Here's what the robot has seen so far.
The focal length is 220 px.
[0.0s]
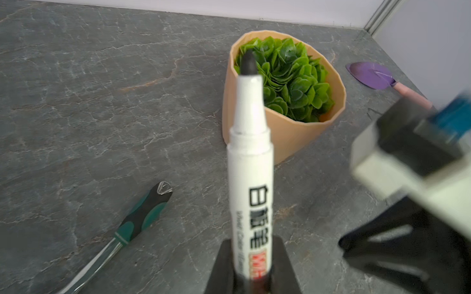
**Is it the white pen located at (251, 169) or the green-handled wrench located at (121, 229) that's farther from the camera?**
green-handled wrench

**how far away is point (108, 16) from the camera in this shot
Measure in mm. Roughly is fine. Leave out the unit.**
376

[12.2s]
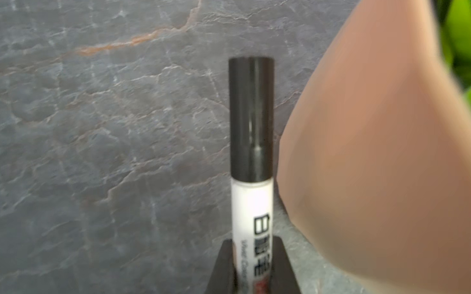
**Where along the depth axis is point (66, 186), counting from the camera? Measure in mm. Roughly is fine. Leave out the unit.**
131

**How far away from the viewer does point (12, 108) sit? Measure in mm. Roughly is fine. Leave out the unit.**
137

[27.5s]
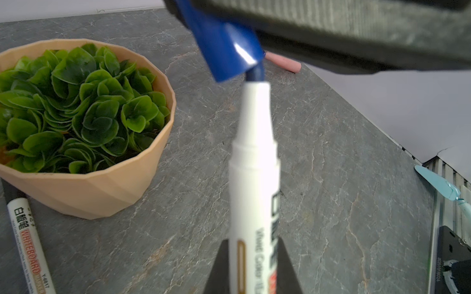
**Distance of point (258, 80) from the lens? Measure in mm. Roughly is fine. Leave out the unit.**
48

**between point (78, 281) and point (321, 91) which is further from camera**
point (321, 91)

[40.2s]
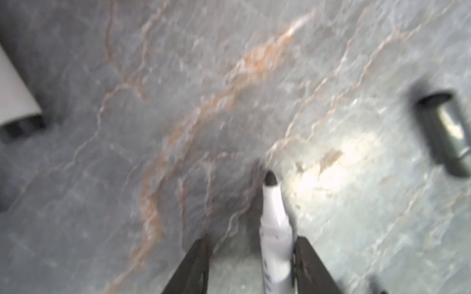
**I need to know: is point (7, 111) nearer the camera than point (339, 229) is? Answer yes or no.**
yes

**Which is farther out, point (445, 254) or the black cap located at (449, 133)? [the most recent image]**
point (445, 254)

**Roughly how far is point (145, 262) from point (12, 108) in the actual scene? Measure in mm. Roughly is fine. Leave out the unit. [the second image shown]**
118

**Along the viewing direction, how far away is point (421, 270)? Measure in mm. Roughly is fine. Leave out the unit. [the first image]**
134

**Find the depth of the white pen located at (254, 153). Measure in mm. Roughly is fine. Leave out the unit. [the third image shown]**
49

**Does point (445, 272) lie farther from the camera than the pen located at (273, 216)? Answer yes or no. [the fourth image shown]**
yes

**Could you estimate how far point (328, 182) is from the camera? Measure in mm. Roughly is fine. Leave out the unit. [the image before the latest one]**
374

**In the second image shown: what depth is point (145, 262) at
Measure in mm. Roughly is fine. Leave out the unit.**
127

